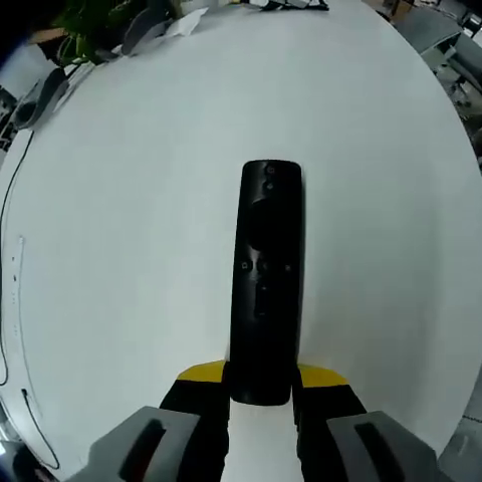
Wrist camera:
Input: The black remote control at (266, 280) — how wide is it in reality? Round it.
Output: around 4 cm
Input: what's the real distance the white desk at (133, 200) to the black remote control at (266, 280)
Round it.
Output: around 12 cm
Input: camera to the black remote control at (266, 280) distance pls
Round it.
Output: around 11 cm
